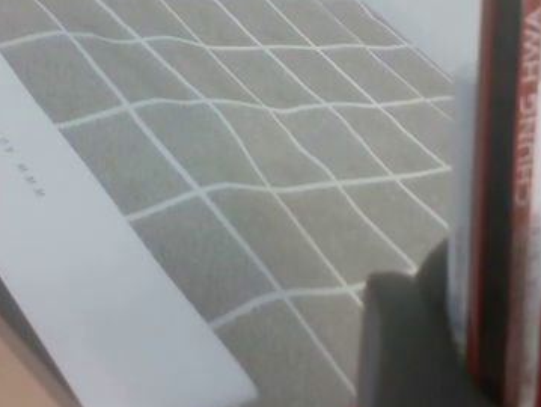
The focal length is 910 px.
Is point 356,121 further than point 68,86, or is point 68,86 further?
point 356,121

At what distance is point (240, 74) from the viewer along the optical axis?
0.396 metres

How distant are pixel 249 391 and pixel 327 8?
0.330 metres

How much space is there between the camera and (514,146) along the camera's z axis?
119 millimetres

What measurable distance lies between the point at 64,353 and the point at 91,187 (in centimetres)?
6.4

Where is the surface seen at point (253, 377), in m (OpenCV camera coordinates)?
(-0.005, 0.048, 0.253)

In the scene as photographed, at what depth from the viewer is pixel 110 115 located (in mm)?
322

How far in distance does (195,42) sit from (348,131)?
78mm

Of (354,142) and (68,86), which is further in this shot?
(354,142)

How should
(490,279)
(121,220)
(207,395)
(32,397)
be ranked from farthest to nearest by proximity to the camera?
1. (121,220)
2. (207,395)
3. (32,397)
4. (490,279)

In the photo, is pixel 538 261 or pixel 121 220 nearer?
pixel 538 261

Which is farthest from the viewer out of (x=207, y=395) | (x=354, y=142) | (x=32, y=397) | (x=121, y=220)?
(x=354, y=142)

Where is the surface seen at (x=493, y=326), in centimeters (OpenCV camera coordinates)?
(2.9, 1.6, 12.3)

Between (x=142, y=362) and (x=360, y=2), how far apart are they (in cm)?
37.5

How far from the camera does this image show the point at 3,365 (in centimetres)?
19.4

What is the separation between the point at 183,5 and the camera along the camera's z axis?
0.428 m

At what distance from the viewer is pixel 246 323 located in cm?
26.9

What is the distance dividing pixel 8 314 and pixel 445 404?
0.476 ft

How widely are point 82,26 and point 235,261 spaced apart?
13.7 cm

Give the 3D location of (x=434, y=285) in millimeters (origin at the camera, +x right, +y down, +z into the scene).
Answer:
(21, 11, 124)

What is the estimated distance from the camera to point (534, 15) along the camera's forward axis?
0.113 metres

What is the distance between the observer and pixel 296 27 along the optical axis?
46.8cm

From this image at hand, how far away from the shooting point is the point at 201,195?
12.13 inches
